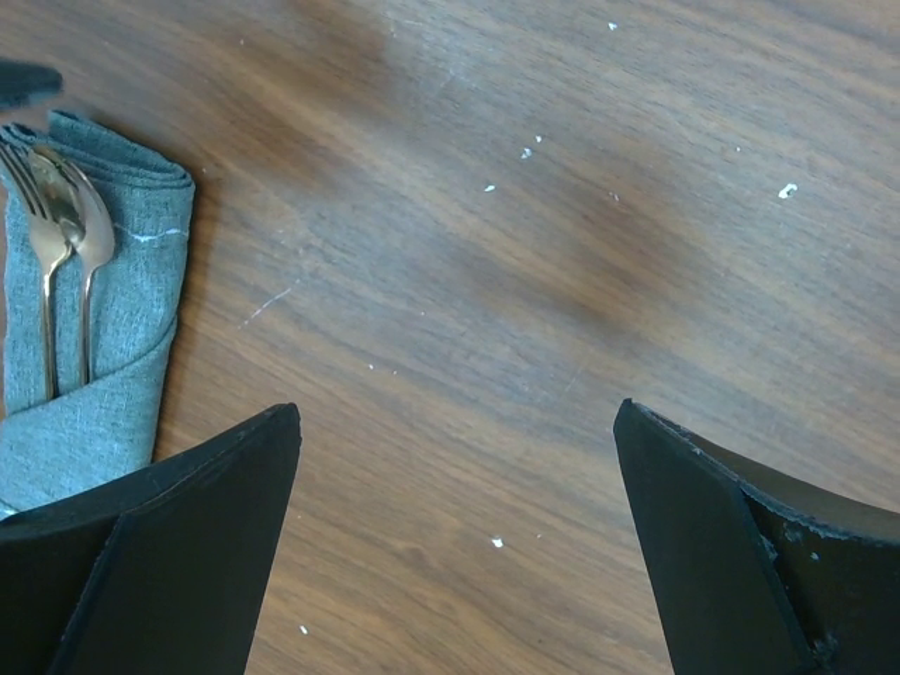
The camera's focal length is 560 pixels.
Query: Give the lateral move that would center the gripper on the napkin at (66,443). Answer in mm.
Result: left: 210
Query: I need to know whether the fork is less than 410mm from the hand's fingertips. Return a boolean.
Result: true
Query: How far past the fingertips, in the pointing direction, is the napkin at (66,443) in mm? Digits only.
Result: 65
